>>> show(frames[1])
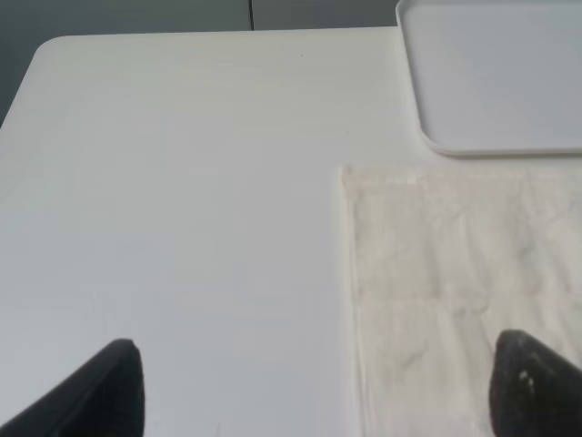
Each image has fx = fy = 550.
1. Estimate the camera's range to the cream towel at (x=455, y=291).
About 16.9 inches
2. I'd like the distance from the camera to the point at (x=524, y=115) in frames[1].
About 21.9 inches
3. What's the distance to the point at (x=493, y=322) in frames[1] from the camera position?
About 16.2 inches
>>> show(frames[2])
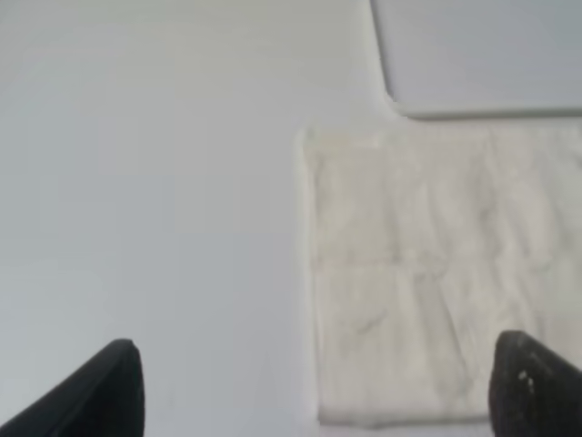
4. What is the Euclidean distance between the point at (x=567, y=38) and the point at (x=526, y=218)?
About 9.9 inches
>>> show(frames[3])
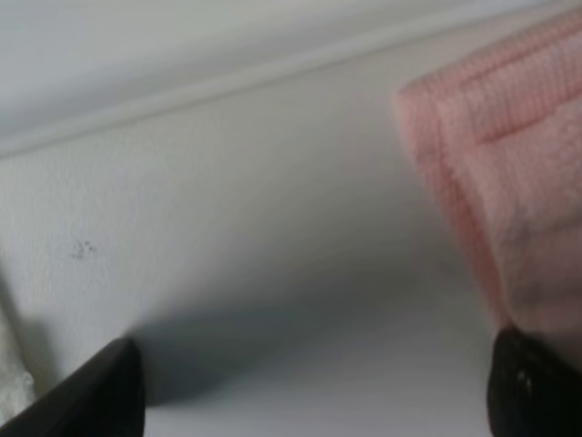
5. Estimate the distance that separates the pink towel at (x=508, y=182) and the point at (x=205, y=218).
About 2.3 inches
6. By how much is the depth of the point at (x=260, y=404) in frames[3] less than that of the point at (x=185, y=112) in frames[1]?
17.4 inches
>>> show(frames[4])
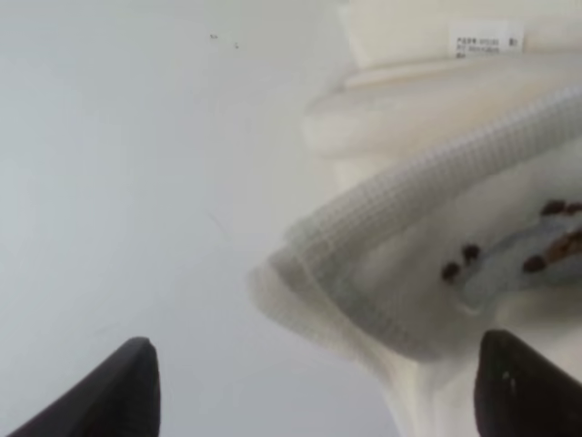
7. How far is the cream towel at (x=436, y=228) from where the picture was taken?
About 9.3 inches
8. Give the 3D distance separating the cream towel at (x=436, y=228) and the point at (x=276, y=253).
About 2.7 inches
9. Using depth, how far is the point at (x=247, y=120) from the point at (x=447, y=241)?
About 3.9 inches
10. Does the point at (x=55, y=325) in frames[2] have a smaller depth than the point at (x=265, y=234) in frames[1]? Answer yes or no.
Yes
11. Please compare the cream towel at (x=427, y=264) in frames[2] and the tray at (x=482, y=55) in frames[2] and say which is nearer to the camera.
The cream towel
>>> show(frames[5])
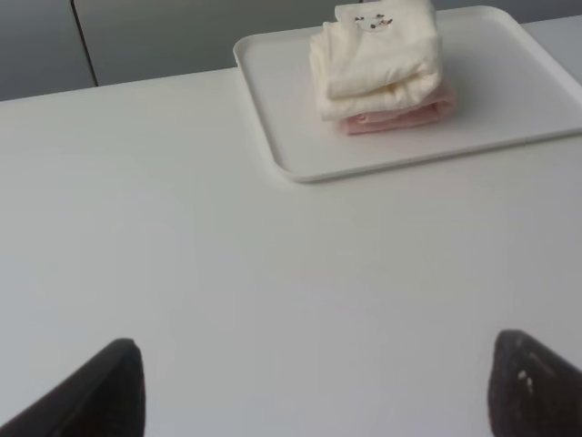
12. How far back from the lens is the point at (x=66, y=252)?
About 19.0 inches
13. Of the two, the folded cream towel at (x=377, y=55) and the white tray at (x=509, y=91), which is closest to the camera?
The folded cream towel
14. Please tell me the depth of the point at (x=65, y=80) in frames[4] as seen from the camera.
About 8.6 inches
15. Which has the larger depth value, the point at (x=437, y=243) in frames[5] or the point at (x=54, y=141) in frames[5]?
The point at (x=54, y=141) in frames[5]
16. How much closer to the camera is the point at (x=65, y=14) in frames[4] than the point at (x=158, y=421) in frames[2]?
5.6 inches
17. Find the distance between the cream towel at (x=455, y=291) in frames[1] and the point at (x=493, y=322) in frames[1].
About 1.4 inches
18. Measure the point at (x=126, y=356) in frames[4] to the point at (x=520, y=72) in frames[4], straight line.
About 7.2 inches
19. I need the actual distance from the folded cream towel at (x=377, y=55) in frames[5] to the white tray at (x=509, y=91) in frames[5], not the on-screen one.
About 8.1 inches
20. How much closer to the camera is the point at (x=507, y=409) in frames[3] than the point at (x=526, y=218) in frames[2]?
13.7 inches
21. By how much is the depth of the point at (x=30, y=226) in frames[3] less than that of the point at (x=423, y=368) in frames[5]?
12.1 inches
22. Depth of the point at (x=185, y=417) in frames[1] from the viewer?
About 14.6 inches
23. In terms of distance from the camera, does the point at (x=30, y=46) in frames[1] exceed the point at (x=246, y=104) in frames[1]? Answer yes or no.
Yes
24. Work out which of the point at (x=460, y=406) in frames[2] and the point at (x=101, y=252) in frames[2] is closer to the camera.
The point at (x=460, y=406) in frames[2]
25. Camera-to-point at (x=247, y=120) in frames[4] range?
About 8.8 inches
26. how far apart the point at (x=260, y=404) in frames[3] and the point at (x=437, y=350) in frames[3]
About 1.6 inches
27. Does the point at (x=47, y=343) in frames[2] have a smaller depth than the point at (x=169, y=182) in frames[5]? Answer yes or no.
Yes
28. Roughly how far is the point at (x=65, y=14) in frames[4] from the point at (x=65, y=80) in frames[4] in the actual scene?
About 1.0 inches
